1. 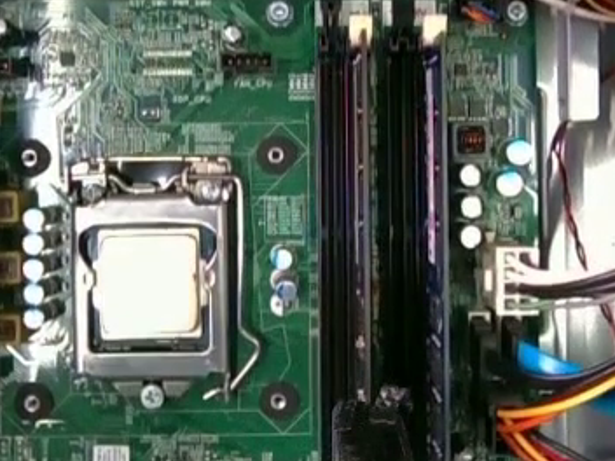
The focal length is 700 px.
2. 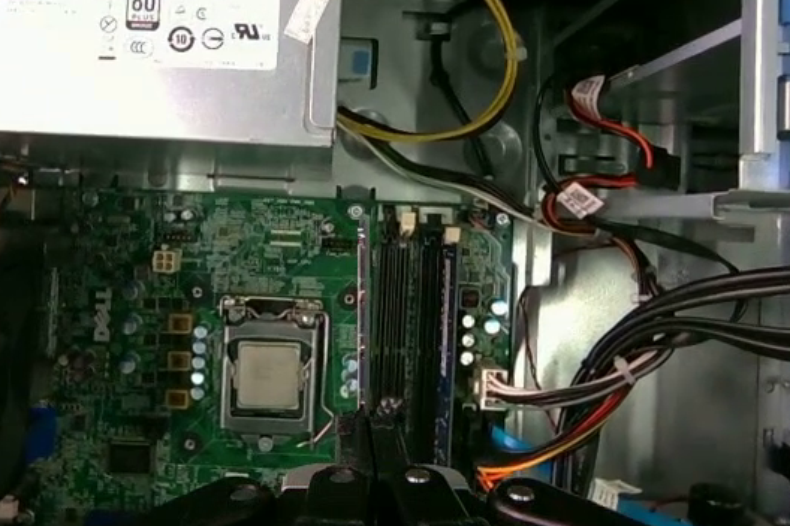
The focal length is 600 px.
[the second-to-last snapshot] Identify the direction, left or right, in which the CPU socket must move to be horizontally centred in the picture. right
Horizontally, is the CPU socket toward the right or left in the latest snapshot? left
